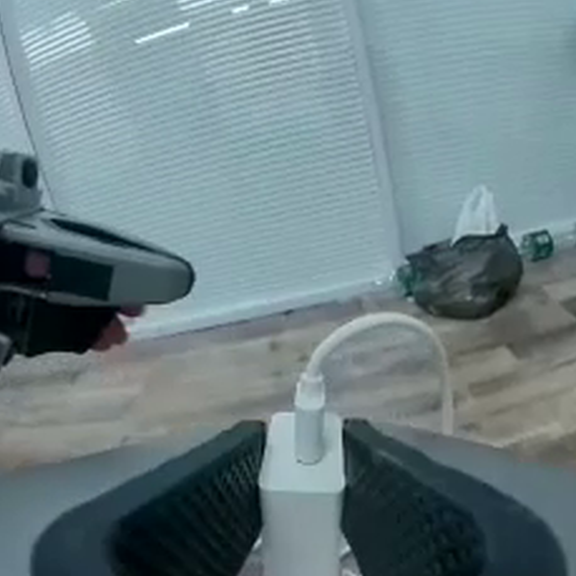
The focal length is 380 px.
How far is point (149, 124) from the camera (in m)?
1.129
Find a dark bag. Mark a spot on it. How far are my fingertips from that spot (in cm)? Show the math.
Where the fingertips would meet: pixel (287, 414), depth ≈ 10.7 cm
Dark bag: pixel (466, 280), depth ≈ 101.6 cm
Ahead = object depth - fingertip depth = 101.6 - 10.7 = 90.9 cm
Right of the fingertips ≈ 44.3 cm
Down from the fingertips ≈ 7.2 cm
Distance = sqrt(ahead^2 + right^2 + down^2) = sqrt(90.9^2 + 44.3^2 + 7.2^2) = 101.4 cm
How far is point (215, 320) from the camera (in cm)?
134.0
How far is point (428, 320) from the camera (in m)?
1.078
